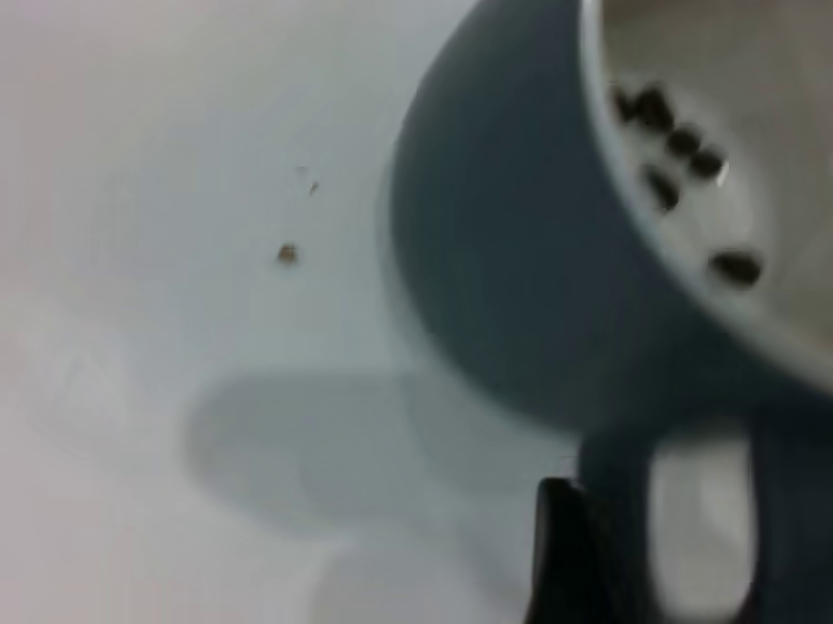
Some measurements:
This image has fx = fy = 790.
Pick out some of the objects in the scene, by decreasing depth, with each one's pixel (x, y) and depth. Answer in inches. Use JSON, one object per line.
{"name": "dark coffee bean", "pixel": [707, 164], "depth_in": 7.8}
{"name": "dark coffee bean", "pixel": [685, 141], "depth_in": 7.8}
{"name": "dark coffee bean", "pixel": [742, 269], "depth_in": 7.7}
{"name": "dark coffee bean", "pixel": [664, 187], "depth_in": 7.7}
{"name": "small brown crumb", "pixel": [288, 255], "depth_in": 6.7}

